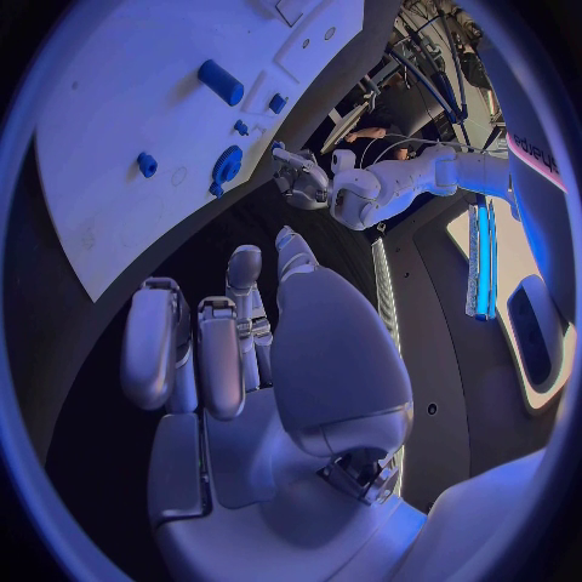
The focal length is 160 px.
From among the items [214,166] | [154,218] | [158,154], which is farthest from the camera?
[214,166]

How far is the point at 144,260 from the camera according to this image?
198mm

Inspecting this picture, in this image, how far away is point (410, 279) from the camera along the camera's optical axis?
163.2cm

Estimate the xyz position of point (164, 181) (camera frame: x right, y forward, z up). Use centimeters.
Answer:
(-13.8, 13.9, 10.0)

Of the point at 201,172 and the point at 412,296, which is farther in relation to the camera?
the point at 412,296

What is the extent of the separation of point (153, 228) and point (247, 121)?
0.186m

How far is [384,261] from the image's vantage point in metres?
2.161

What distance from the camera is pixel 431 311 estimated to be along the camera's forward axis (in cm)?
123.8

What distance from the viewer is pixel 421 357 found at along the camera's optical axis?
1.120 m

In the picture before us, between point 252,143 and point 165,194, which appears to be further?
point 252,143

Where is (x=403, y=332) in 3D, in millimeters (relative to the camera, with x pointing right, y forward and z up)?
(1178, 1390, -338)

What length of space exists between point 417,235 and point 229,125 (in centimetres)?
258.9

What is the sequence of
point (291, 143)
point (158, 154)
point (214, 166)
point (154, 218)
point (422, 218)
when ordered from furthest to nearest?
point (422, 218) → point (291, 143) → point (214, 166) → point (154, 218) → point (158, 154)

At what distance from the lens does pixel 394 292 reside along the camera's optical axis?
1.738m

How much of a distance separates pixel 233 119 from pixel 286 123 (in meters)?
0.214

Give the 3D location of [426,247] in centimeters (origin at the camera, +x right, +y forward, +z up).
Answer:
(178.9, 162.0, 44.4)

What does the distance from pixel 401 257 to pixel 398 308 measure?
700 millimetres

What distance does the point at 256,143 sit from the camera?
0.906 feet

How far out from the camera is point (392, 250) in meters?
2.149

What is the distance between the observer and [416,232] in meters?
1.884

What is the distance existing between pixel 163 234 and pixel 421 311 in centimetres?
193.9

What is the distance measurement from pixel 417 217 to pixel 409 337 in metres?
1.697

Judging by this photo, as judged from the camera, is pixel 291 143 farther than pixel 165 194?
Yes
